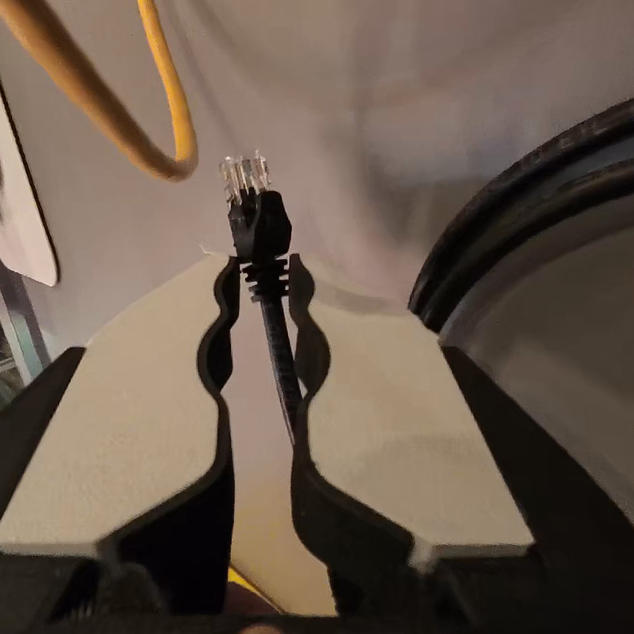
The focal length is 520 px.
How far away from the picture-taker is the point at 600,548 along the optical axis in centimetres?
6.7

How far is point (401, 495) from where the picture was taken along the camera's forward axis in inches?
2.78

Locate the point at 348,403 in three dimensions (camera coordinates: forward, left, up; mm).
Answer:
(83, -4, -13)

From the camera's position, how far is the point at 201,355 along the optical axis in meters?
0.090

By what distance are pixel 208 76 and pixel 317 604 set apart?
0.237m

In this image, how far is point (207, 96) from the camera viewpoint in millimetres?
171

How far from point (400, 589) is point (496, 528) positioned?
1.5 centimetres

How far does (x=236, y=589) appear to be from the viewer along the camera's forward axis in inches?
11.67

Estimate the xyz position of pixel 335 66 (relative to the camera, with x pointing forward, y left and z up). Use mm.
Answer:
(132, -3, 65)

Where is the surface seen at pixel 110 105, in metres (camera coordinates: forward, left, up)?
(0.069, 0.030, 0.030)

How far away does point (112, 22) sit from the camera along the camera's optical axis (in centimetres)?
19.3

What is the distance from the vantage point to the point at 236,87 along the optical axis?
0.159m

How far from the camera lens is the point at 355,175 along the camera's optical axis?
141 mm

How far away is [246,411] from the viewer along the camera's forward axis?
9.18 inches
